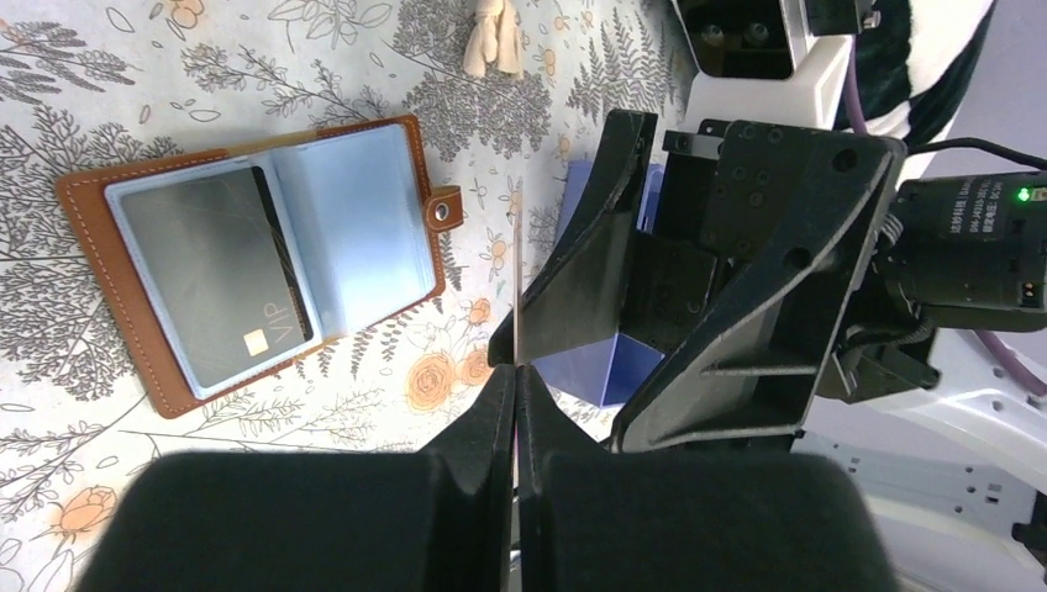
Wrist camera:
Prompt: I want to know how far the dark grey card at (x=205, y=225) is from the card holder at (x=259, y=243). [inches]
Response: 1 inch

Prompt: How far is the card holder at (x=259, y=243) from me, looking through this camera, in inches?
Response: 9 inches

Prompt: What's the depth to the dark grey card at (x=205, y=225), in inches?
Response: 8 inches

